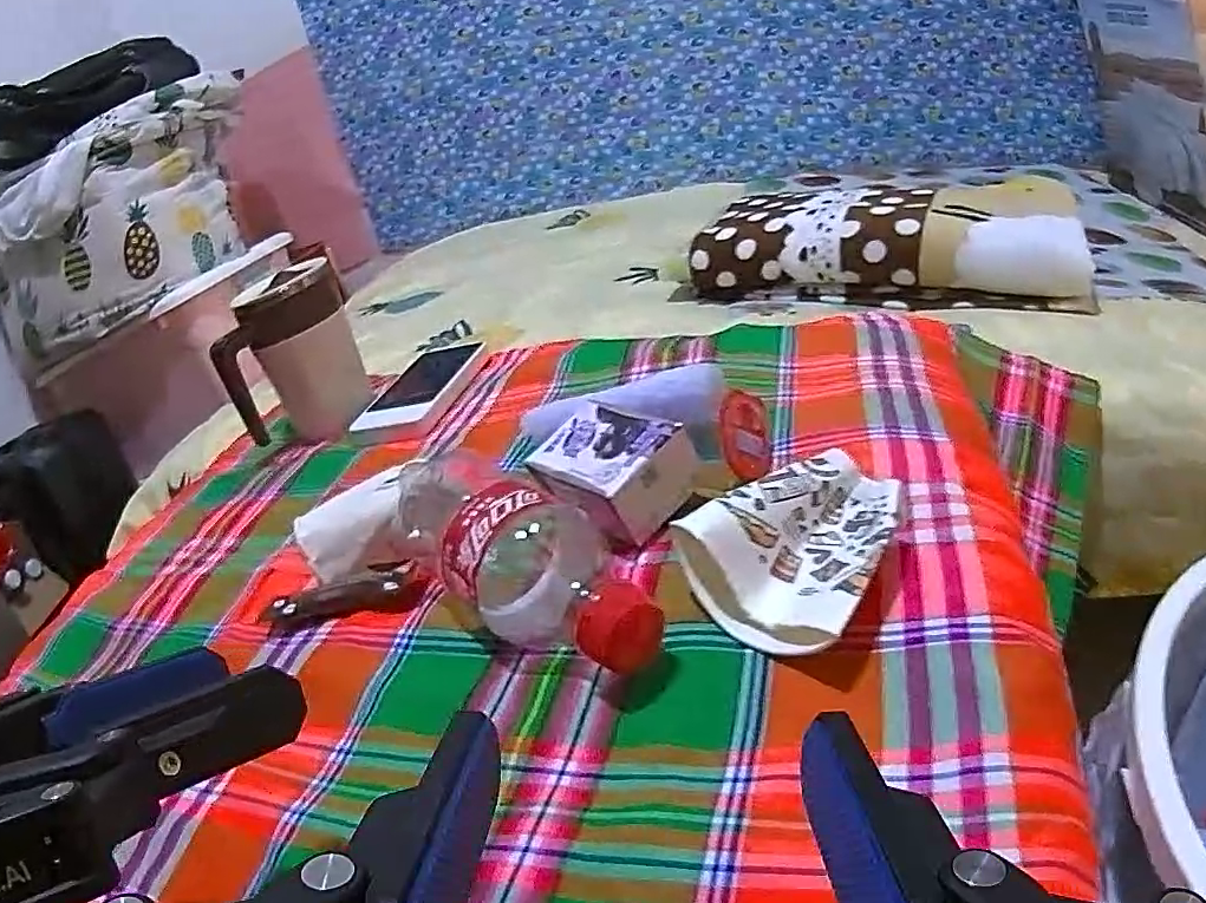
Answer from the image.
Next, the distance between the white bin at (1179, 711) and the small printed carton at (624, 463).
~29.3 centimetres
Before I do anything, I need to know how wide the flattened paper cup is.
~6.6 centimetres
